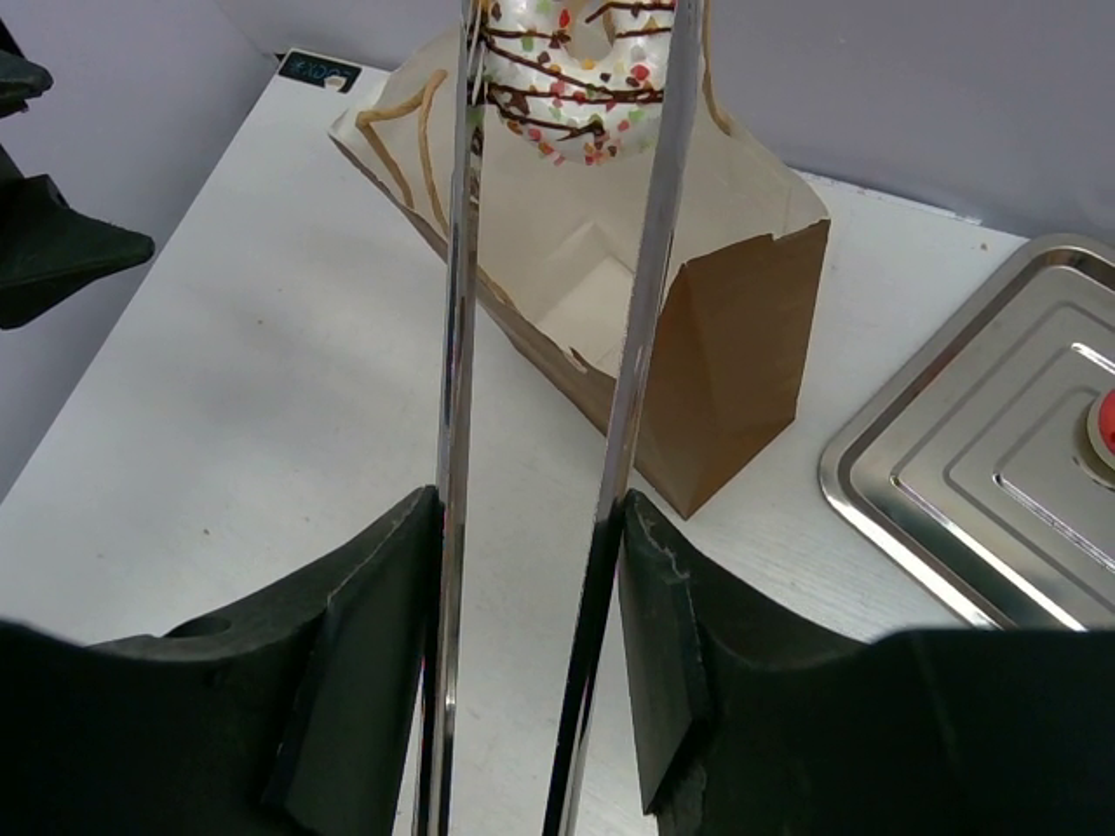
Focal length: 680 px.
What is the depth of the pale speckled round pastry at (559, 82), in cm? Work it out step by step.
Real size ≈ 3.5 cm
Endpoints: (485, 82), (664, 82)
Size in the image = 664 − 485 = 179 px
Distance = focal length × real size ÷ size in the image = 680 × 3.5 ÷ 179 = 13.3 cm
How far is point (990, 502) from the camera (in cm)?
44.6
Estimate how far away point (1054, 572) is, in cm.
42.5
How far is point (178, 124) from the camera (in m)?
0.75
